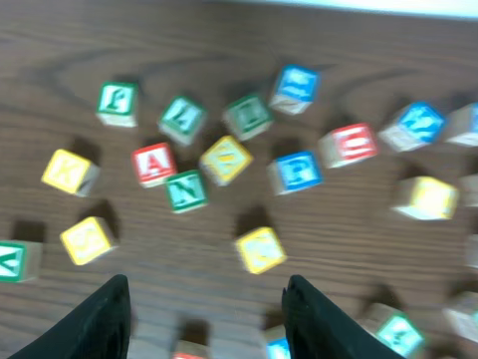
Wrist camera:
Question: Quick one: is the yellow-faced cube at (260, 249) under 0.056 meters wide? True or false?
Answer: True.

Question: Does a 0.02 meters opening suffice to grasp the green block at (185, 185) across its width? True or false?
Answer: False.

Question: What distance is the yellow block at (66, 171) from the camera at?
Answer: 0.271 meters.

Question: Find the distance between the blue-edged cube at (298, 80) and the camera.
Answer: 0.296 meters.

